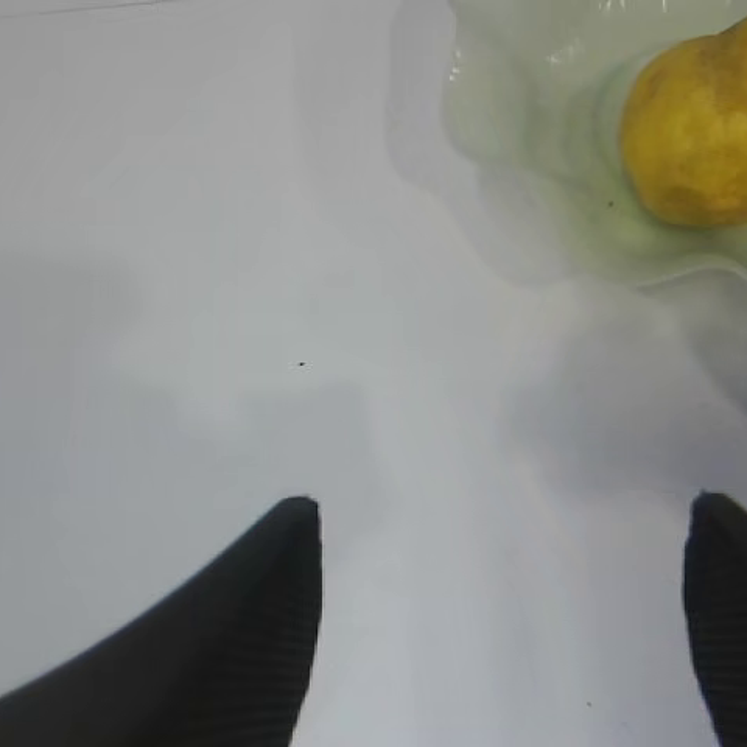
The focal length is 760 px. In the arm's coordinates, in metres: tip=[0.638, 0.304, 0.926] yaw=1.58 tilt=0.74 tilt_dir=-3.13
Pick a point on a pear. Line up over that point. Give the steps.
Pear: at (730, 123)
Where the gripper would land: (496, 605)
Offset right in the picture ~ 0.077 m
Offset up in the picture ~ 0.152 m
Picture right, in the arm's axes = (cos(yaw), sin(yaw)) = (cos(1.58), sin(1.58)) = (-0.009, 1.000)
Picture up, in the arm's axes = (-sin(yaw), cos(yaw)) = (-1.000, -0.009)
Move = offset right * picture right + offset up * picture up = 0.077 * (-0.009, 1.000) + 0.152 * (-1.000, -0.009) = (-0.153, 0.076) m
Target = tip + move = (0.638, 0.304) + (-0.153, 0.076) = (0.485, 0.380) m
Distance to move = sqrt((-0.153)**2 + 0.076**2) = 0.171 m
Lined up before moving (within 0.02 m)? 0.171 >= 0.02, so no
